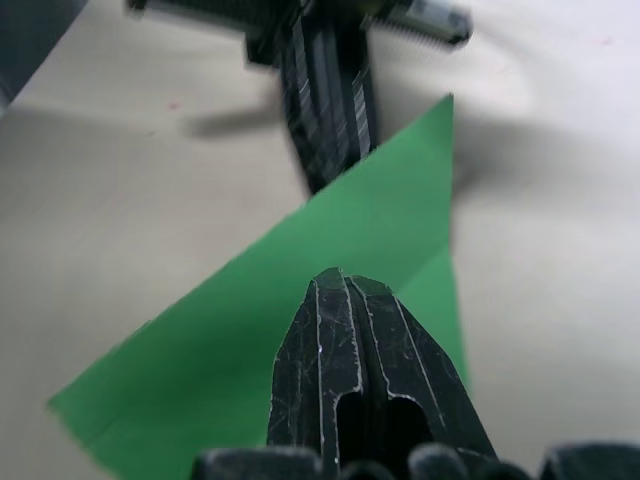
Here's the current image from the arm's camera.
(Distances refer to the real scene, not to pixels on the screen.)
If I drew a straight line from pixel [213, 228] to pixel [351, 57], how long would it be?
=> 2.7 inches
Tell me how far into the scene pixel [213, 228] sits, measured from the camera.
=> 4.8 inches
How far is it from pixel [334, 243] over to pixel [510, 377]?
=> 2.4 inches
Could you estimate how far pixel [351, 57] is from the camera?
=> 4.9 inches
Depth of pixel [379, 328] from the viewer?
=> 2.7 inches
Between pixel [310, 317] and pixel [379, 328], how far is it?
=> 0.5 inches
